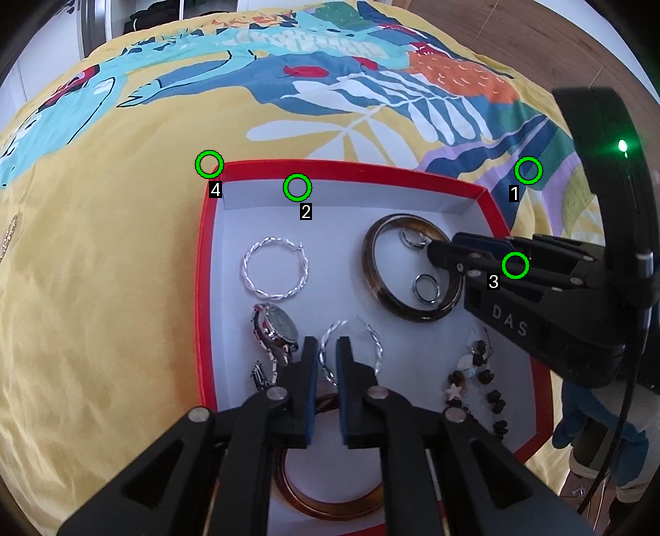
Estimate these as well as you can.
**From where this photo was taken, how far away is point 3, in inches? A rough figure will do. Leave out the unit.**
4

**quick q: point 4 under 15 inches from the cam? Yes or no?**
Yes

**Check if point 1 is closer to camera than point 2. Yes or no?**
No

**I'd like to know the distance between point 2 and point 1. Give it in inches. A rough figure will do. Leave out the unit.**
14

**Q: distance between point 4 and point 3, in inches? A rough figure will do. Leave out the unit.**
8

